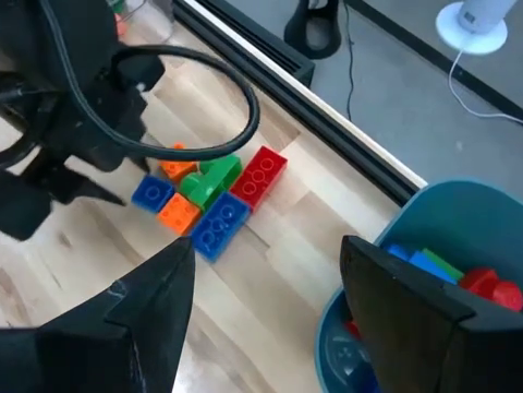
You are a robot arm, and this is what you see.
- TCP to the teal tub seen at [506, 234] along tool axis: 0.14 metres
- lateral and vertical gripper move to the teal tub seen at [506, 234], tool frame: right 0.19 metres, down 0.06 metres
